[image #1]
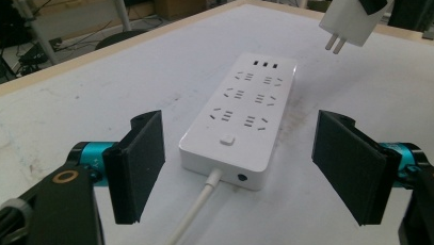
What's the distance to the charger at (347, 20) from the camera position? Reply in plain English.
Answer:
About 20.8 cm from the camera.
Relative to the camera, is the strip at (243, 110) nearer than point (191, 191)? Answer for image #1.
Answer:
No.
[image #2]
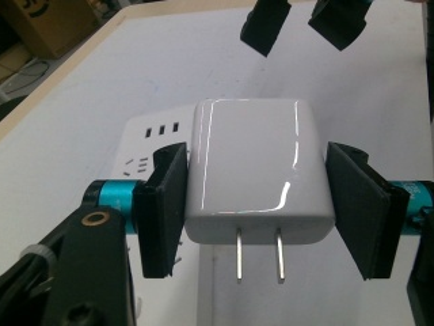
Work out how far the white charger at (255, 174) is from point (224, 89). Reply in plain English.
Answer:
That's roughly 27.9 cm.
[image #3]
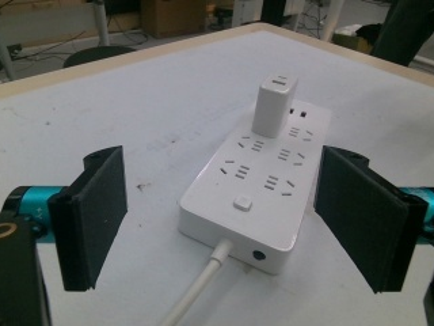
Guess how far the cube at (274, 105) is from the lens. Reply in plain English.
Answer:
Looks like 27.4 cm.
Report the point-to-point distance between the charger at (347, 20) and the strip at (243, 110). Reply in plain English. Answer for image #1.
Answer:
Roughly 12.9 cm in a straight line.
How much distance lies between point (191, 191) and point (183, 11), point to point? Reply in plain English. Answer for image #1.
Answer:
Approximately 269.0 cm.
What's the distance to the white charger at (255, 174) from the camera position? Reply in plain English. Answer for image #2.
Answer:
It's roughly 8.5 cm from the lens.
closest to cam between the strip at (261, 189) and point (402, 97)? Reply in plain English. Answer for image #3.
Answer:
The strip at (261, 189) is nearer the lens.
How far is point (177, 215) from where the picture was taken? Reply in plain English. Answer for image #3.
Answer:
Close to 24.7 cm.
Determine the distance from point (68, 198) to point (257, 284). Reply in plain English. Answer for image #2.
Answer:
Around 21.3 cm, point to point.
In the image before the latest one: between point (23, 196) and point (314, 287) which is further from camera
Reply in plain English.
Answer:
The more distant is point (23, 196).
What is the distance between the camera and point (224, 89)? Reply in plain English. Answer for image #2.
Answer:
Roughly 34.9 cm from the viewpoint.
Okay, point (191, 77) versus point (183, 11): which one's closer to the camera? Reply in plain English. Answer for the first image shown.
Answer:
Looks like point (191, 77).
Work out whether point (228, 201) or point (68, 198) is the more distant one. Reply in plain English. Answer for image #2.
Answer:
Point (68, 198), it's more distant.
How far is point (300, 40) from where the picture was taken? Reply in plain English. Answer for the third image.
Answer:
It's roughly 63.5 cm from the lens.
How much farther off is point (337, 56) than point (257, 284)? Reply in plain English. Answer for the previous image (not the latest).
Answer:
Point (337, 56) sits 13.0 cm further back.
